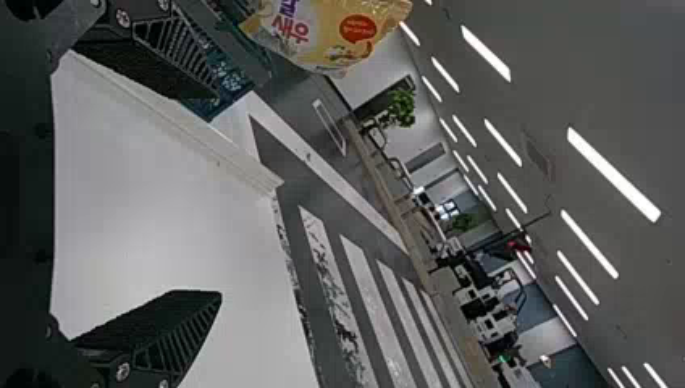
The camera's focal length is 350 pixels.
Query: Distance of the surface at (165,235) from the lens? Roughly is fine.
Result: ~41 centimetres.
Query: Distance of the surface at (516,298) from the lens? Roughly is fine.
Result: ~1190 centimetres.
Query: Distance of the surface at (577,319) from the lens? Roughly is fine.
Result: ~982 centimetres.
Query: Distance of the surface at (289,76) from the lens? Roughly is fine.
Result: ~596 centimetres.
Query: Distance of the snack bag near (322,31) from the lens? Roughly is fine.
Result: ~41 centimetres.
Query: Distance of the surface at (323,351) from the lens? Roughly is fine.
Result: ~208 centimetres.
